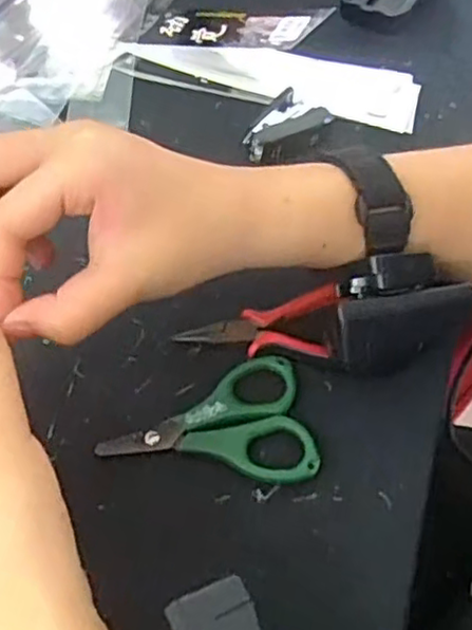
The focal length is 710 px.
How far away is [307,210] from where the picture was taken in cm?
31.0

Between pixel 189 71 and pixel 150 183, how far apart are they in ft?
0.744

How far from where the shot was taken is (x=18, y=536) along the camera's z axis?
0.225 m

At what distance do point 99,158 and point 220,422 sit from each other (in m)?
0.136

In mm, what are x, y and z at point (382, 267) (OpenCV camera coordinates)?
(66, -23, 320)

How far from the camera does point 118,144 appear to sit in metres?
0.279

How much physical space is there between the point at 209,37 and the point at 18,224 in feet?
0.801

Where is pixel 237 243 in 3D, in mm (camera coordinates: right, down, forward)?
(0, -32, 297)

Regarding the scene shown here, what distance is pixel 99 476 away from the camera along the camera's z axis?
1.066 feet

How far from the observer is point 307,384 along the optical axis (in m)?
0.350

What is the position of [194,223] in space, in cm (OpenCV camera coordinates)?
(-1.7, -3.8, 28.4)

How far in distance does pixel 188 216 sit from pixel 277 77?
0.726 ft

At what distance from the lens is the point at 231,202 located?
28.7 centimetres

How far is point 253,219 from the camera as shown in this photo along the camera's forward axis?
296 millimetres

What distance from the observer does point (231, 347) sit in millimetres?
355

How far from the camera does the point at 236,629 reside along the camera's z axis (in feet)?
0.819
